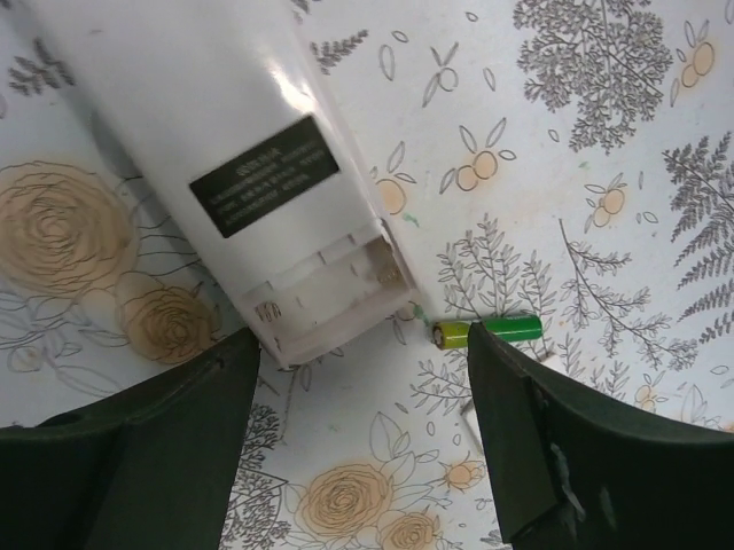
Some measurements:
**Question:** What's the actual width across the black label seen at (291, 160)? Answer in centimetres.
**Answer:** About 1.6 centimetres.

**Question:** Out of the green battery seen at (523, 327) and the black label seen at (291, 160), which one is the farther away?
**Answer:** The green battery.

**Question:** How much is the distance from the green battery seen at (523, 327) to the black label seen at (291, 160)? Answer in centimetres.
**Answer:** About 10.8 centimetres.

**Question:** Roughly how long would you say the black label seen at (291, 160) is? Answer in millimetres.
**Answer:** About 36 millimetres.

